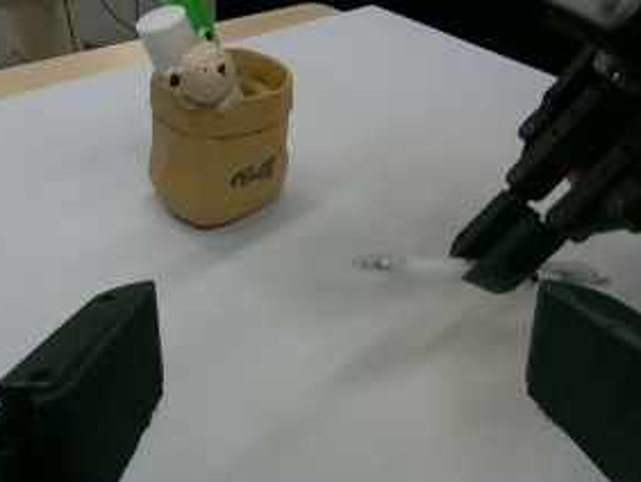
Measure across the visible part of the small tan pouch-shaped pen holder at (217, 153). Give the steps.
True span: about 7.3 cm
Edge pixels: (154, 135), (286, 139)
Span in the image = sqrt((286 - 154)^2 + (139 - 135)^2) = 132 px
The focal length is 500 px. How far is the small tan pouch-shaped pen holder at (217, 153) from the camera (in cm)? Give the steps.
Distance from the camera = focal length * true span / span in the image = 500 * 7.3 / 132 = 27.7 cm
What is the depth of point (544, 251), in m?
0.211
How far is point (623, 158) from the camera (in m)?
0.178
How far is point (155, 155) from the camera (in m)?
0.279
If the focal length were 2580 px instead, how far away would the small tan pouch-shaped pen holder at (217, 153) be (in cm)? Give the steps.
Distance from the camera = focal length * true span / span in the image = 2580 * 7.3 / 132 = 142.7 cm
